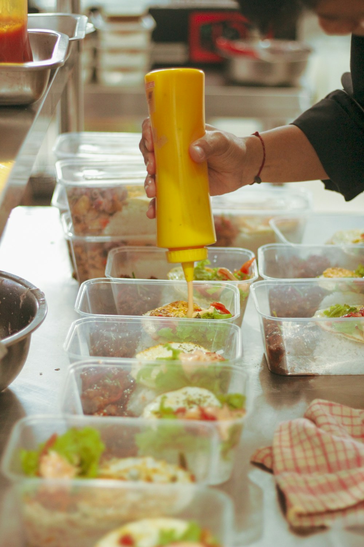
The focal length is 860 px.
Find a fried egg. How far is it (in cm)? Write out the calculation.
Location: (144, 470)
Edge pixels: (99, 467), (193, 476)
Size in the image = sqrt((193 - 99)^2 + (476 - 467)^2) = 94 px
Actual size: about 7.8 cm
Distance = focal length * actual size / size in the image = 860 * 7.8 / 94 = 71.4 cm
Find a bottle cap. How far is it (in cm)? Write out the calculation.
Location: (187, 255)
Edge pixels: (167, 256), (206, 253)
Size in the image = sqrt((206 - 167)^2 + (256 - 253)^2) = 39 px
Actual size: about 4.1 cm
Distance = focal length * actual size / size in the image = 860 * 4.1 / 39 = 90.4 cm
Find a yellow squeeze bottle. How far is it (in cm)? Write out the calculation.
Location: (179, 167)
Edge pixels: (173, 68), (190, 313)
Size in the image = sqrt((190 - 173)^2 + (313 - 68)^2) = 246 px
Actual size: about 24.8 cm
Distance = focal length * actual size / size in the image = 860 * 24.8 / 246 = 86.7 cm
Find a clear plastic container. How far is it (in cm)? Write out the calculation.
Location: (159, 387)
Edge pixels: (67, 373), (242, 429)
Size in the image = sqrt((242 - 67)^2 + (429 - 373)^2) = 184 px
Actual size: about 17.0 cm
Distance = focal length * actual size / size in the image = 860 * 17.0 / 184 = 79.5 cm
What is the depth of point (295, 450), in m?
0.78
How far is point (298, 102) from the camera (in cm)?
198.4
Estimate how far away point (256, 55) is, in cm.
200.9
